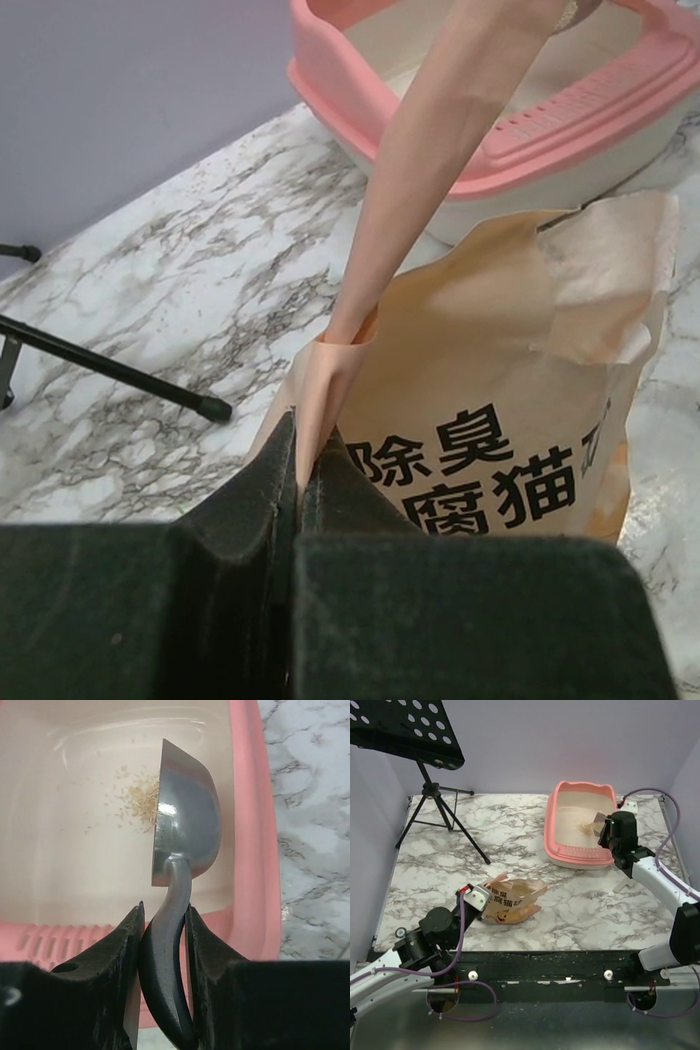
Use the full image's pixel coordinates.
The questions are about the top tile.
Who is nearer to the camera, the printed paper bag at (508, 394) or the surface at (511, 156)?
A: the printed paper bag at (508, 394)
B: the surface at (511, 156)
A: the printed paper bag at (508, 394)
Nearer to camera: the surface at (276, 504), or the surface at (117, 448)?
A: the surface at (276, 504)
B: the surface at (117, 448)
A: the surface at (276, 504)
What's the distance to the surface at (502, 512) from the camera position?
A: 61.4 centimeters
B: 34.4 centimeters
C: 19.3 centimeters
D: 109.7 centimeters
C: 19.3 centimeters
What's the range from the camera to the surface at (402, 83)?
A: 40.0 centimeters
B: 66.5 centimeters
B: 66.5 centimeters
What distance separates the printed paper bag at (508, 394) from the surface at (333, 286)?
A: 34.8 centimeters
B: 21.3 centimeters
A: 34.8 centimeters
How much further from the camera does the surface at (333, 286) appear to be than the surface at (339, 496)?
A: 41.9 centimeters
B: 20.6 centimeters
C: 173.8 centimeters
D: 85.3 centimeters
A: 41.9 centimeters
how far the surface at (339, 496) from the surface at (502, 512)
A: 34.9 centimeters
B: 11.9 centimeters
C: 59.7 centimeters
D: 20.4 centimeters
B: 11.9 centimeters
